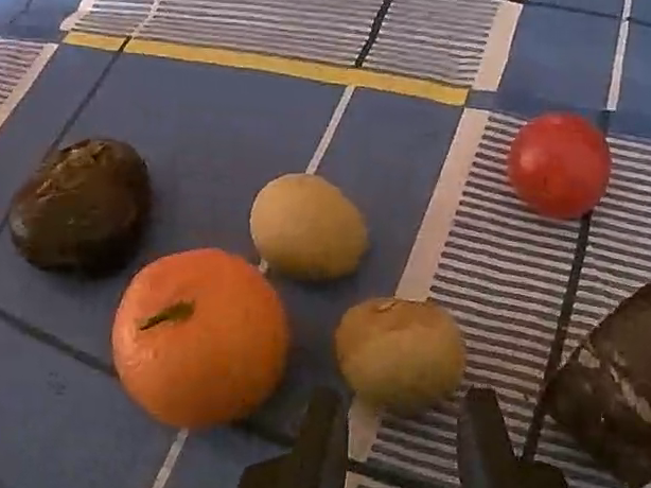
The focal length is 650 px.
To grasp the shiny red tomato at <559, 156>, the gripper must open about 2.4 centimeters.
The shiny red tomato at <559, 156> and the dark fuzzy fruit at <75, 218> are 12.2 centimeters apart.
Relative to the camera, the shiny red tomato at <559, 156> sits at a depth of 14.7 centimeters.
